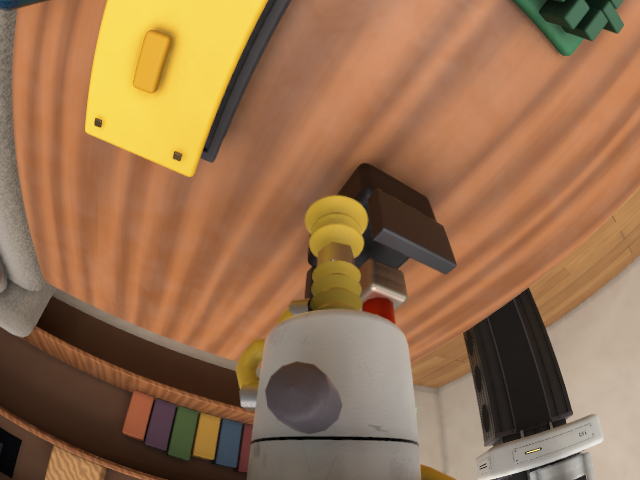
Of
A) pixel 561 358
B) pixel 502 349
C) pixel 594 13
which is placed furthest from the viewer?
pixel 561 358

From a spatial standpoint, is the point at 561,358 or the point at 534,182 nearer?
the point at 534,182

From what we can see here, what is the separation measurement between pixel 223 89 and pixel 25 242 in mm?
1425

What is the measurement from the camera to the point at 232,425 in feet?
5.337

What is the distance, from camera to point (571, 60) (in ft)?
0.561

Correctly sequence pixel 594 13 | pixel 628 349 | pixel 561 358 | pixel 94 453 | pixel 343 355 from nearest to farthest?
pixel 343 355 < pixel 594 13 < pixel 94 453 < pixel 628 349 < pixel 561 358

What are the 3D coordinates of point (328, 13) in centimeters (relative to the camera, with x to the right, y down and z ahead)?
(0.6, -15.4, 17.6)

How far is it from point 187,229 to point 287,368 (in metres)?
0.304

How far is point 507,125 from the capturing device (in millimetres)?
222

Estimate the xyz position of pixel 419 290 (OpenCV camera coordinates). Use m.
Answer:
(0.124, 0.063, 0.376)

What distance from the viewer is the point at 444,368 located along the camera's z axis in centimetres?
246.8

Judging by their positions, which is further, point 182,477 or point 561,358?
point 561,358

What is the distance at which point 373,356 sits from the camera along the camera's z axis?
2.51 inches

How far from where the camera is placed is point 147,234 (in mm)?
328

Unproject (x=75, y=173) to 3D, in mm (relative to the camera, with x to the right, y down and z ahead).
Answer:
(-269, -73, 268)

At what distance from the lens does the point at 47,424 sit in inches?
42.88

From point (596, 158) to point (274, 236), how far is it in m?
0.354

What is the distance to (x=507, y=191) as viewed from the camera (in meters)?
0.268

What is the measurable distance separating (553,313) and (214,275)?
97.83 inches

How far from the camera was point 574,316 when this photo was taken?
182.6 centimetres

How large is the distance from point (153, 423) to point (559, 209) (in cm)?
195.6

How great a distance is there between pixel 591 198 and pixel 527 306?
3.228ft
